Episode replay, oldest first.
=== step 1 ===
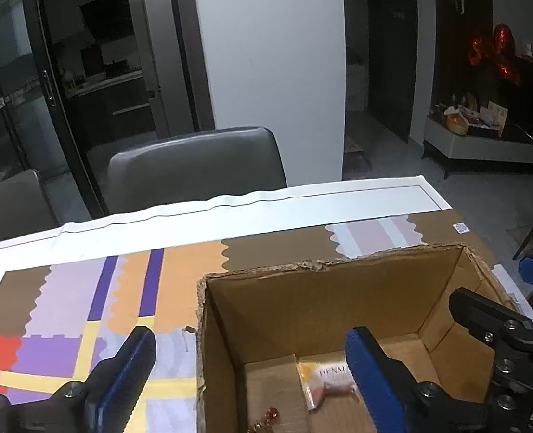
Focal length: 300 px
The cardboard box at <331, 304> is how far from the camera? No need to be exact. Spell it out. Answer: twenty-four centimetres
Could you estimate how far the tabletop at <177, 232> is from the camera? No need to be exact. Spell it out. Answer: fifty centimetres
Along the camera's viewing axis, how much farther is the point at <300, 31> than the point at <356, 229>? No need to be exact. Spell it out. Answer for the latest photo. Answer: fifty-six centimetres
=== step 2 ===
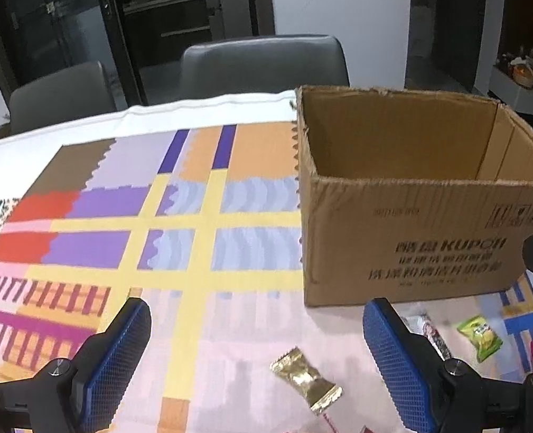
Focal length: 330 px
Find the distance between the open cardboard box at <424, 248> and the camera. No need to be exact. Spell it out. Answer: twenty-two centimetres
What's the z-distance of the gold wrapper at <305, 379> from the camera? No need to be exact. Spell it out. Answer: twenty-four centimetres
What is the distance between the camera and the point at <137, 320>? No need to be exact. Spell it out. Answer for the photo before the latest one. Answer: thirty-five centimetres
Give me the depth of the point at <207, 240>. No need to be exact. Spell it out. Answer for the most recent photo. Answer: thirty-seven centimetres
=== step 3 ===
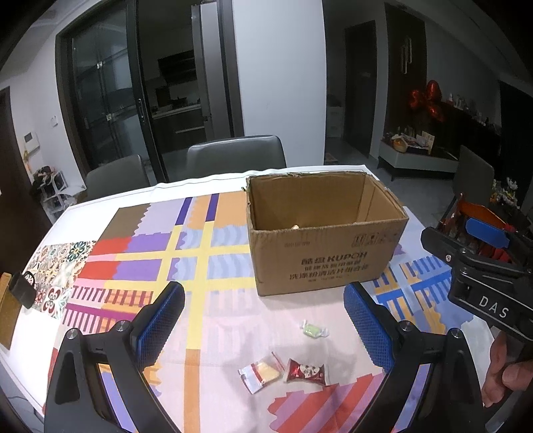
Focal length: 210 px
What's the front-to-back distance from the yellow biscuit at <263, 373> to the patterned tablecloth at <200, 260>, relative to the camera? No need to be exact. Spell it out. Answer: eighteen centimetres
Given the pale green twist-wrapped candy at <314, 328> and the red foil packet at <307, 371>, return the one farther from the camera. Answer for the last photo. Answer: the pale green twist-wrapped candy
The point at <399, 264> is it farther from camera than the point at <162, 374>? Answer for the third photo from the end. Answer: nope
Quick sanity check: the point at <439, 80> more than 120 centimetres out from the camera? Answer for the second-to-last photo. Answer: yep
